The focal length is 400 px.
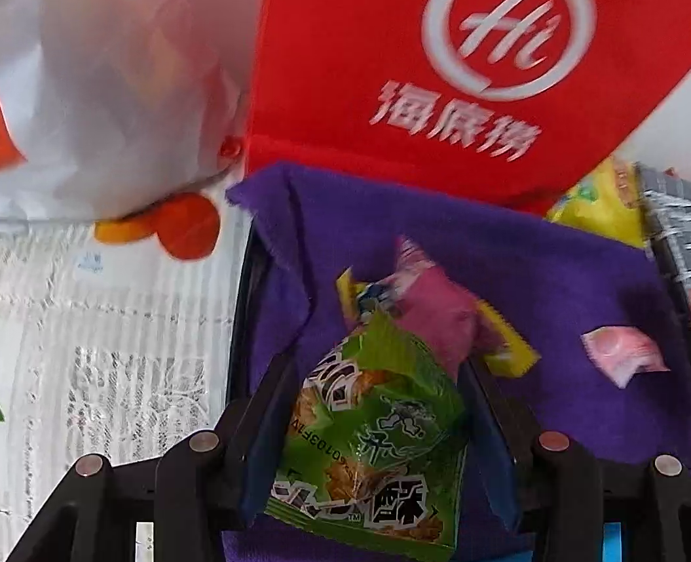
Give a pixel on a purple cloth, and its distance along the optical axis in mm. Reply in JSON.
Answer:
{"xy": [581, 279], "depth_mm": 284}

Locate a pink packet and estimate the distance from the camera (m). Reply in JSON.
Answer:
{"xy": [437, 311], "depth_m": 0.168}

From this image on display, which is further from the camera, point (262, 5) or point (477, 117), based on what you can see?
point (477, 117)

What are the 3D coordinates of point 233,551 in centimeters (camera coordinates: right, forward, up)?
(-4.6, 12.8, -10.6)

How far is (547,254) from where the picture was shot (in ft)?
0.911

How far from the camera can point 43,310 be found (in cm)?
18.2

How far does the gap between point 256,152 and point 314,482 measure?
0.609 feet

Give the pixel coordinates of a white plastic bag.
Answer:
(12, 67)

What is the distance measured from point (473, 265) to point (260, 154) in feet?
0.516

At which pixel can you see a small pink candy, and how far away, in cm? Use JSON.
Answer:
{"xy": [623, 353], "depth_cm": 24.0}

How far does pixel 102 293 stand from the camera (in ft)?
0.649

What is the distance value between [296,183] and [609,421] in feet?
0.889

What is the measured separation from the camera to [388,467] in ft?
0.292

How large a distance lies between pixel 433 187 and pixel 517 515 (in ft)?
0.706

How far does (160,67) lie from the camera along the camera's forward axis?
0.161 metres

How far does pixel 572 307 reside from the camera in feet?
0.891

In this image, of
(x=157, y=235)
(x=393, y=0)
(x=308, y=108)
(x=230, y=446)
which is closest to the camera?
(x=230, y=446)

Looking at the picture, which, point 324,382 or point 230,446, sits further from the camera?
point 324,382

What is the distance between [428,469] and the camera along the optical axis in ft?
0.303

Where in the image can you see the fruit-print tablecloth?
(24, 330)

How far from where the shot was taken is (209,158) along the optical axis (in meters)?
0.237

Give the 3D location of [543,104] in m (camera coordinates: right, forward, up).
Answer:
(0.107, 0.185, 0.096)

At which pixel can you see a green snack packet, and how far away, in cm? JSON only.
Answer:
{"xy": [377, 428], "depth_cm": 8.9}
